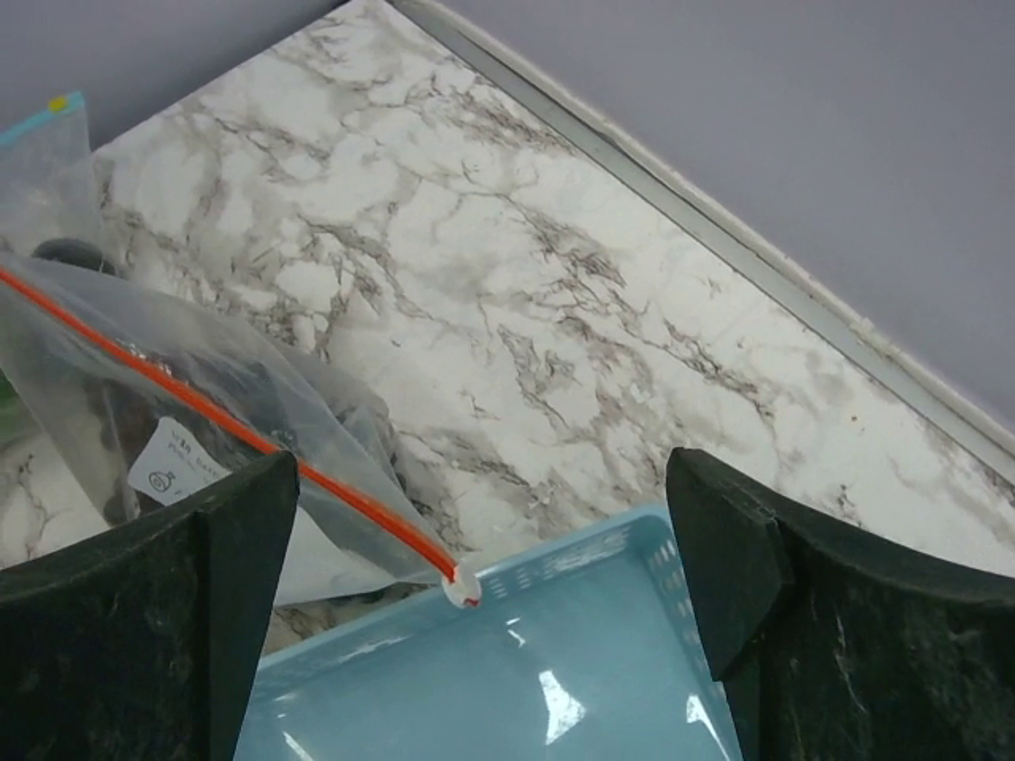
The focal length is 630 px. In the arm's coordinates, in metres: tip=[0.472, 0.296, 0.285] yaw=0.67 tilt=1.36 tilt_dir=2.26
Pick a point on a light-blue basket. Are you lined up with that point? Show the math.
Light-blue basket: at (576, 661)
Going straight down, the gripper lands at: (514, 608)
Gap right in the image ~ 0.036 m
Gap up in the image ~ -0.030 m
Image right, in the arm's axes = (cos(yaw), sin(yaw)) = (cos(0.67), sin(0.67)) = (0.784, 0.621)
Image up, in the arm's axes = (-sin(yaw), cos(yaw)) = (-0.621, 0.784)
Move = gap right * image right + gap up * image up = 0.036 * (0.784, 0.621) + (-0.030) * (-0.621, 0.784) = (0.047, -0.001) m
Goal = tip + move = (0.472, 0.296) + (0.047, -0.001) = (0.519, 0.295) m
Distance to move = sqrt(0.047**2 + (-0.001)**2) = 0.047 m
Lined up (within 0.02 m)? 0.047 >= 0.02, so no
